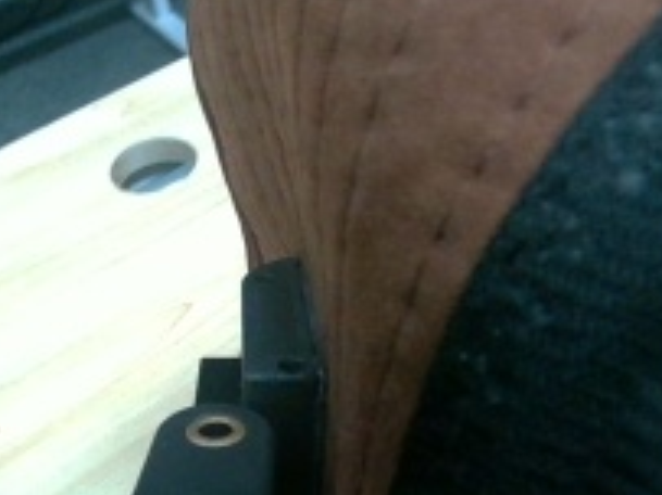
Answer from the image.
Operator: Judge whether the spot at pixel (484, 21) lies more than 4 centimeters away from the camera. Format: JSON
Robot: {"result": true}
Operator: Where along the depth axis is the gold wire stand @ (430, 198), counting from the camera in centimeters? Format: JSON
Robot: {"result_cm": null}
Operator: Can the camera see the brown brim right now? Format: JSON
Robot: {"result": true}
